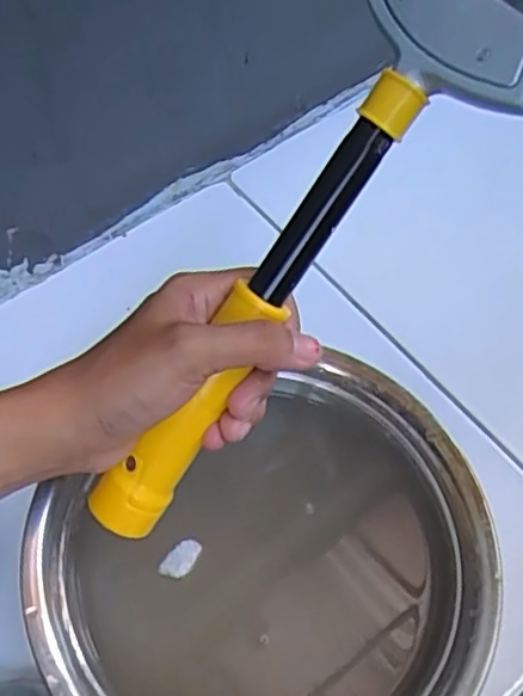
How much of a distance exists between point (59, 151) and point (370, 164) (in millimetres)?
223

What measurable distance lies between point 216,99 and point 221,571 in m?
0.39

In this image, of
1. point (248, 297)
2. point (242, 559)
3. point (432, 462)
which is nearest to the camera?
point (248, 297)

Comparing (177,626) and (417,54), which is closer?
(417,54)

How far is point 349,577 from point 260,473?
12.2 cm

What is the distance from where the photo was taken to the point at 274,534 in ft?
2.04

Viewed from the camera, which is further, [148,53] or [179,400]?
[148,53]

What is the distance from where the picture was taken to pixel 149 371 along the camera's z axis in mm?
285

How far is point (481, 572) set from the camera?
0.36 m

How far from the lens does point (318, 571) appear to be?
0.62 meters

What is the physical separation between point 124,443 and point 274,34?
0.33 metres

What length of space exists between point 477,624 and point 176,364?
0.20 m

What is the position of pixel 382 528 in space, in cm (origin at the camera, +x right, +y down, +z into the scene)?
(10.3, 15.4, 61.6)

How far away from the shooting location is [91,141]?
0.45 meters

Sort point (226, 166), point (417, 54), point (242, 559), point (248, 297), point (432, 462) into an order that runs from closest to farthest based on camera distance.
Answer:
point (417, 54) → point (248, 297) → point (432, 462) → point (226, 166) → point (242, 559)

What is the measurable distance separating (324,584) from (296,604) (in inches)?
1.18

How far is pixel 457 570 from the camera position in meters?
0.37

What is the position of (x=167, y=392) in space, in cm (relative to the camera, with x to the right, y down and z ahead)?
(-3.8, 1.8, 28.6)

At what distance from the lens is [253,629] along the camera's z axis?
2.060ft

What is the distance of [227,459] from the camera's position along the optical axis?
595 mm

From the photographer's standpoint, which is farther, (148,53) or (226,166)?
(226,166)

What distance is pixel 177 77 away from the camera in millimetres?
451

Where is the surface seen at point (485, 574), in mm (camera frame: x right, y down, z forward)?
(111, 113, 359)
